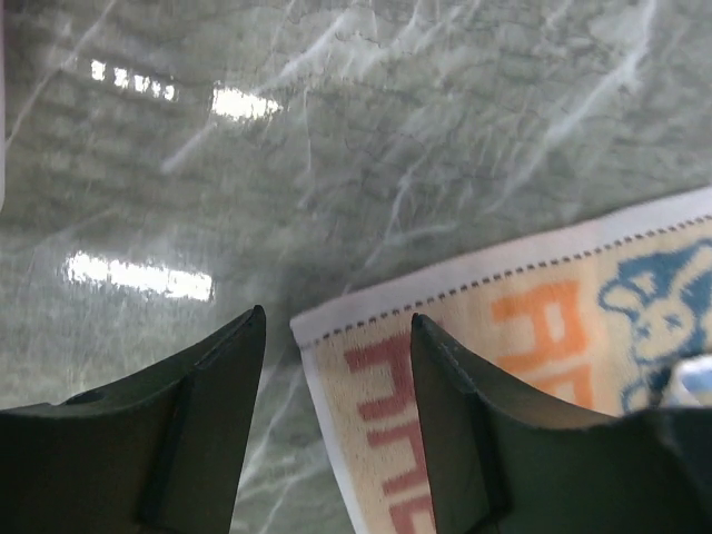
What lateral offset do the fingertips have to make up to be aligned with the towel seen at column 586, row 310?
[A] right: 10.6 centimetres [B] left: 10.6 centimetres
A
Where along the depth axis is the towel seen at column 586, row 310, counting from the camera?
[A] 18.6 centimetres [B] 37.2 centimetres [C] 74.1 centimetres
A
